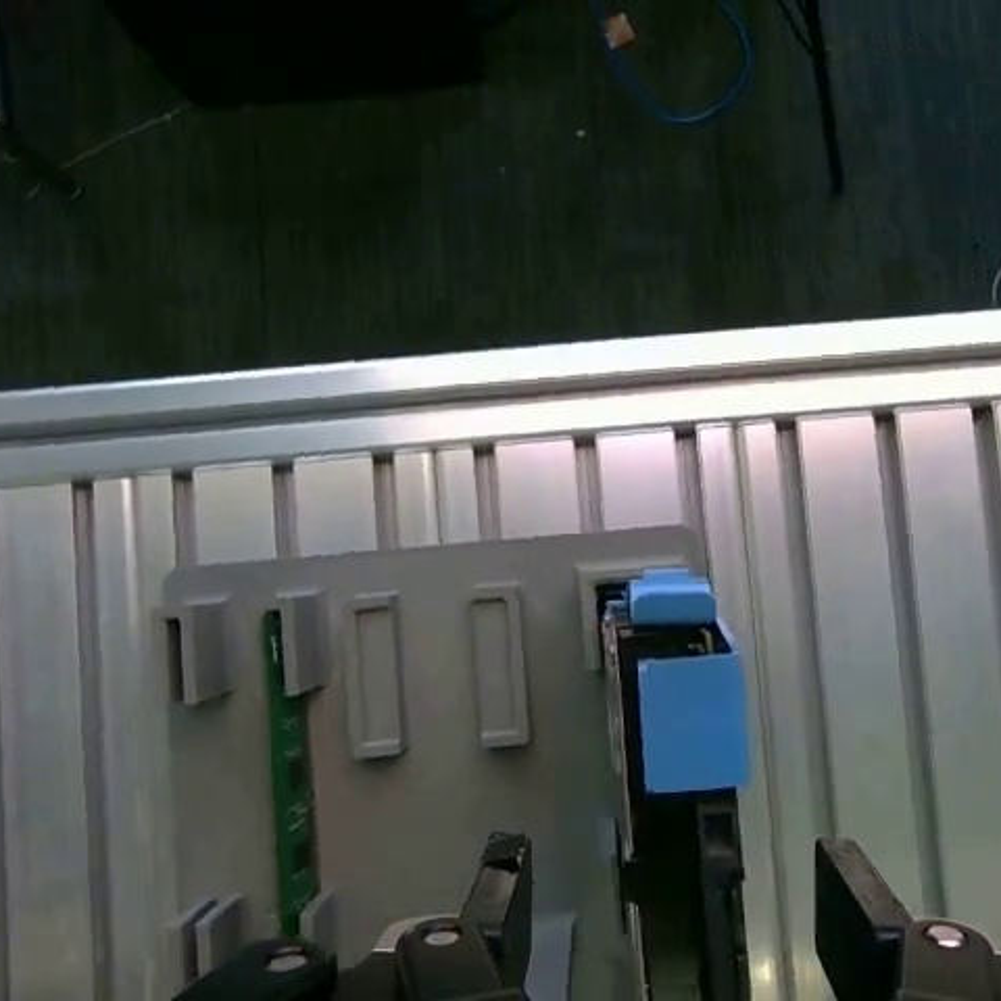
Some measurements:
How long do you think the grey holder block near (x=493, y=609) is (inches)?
2.3 inches.
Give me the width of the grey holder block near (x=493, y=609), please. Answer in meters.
0.019 meters.
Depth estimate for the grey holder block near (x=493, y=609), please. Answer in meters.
0.303 meters.
